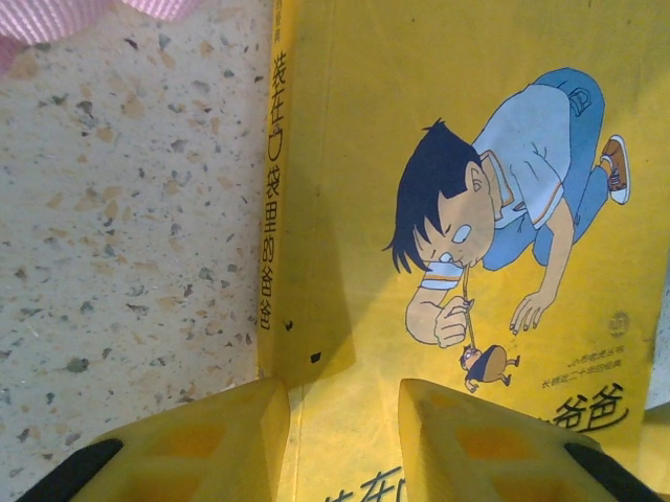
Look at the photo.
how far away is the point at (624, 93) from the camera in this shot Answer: about 122 millimeters
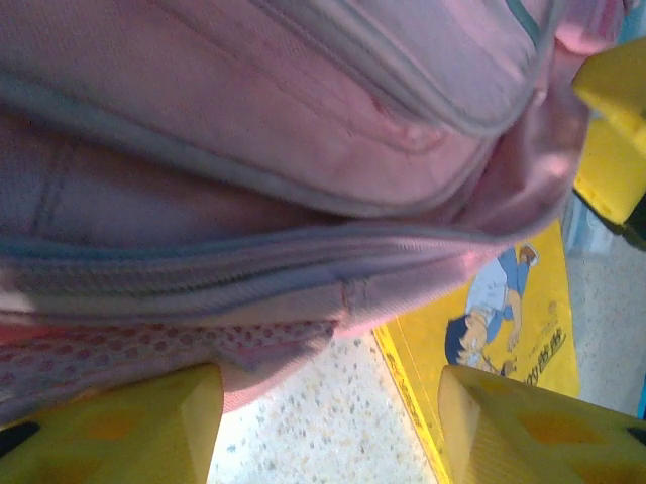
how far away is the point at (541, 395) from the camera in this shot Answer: about 73 millimeters
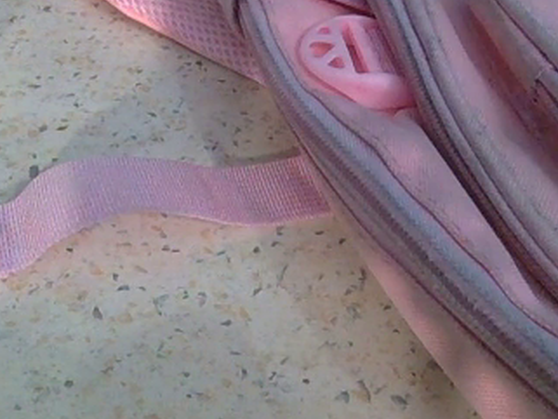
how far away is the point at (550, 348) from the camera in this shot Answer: about 147 millimeters
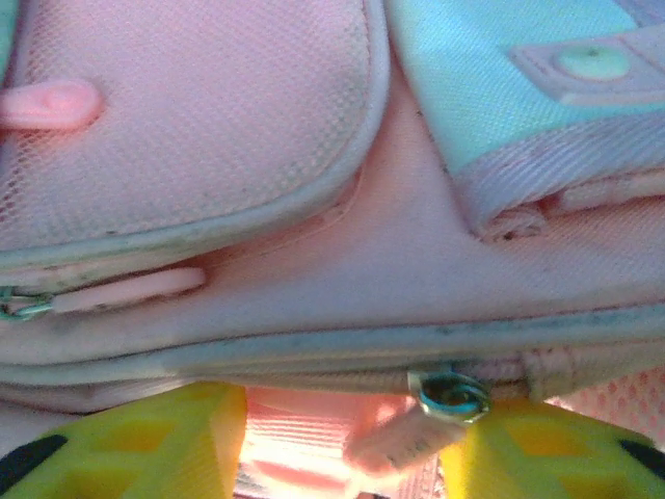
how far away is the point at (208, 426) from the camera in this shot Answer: about 70 millimeters
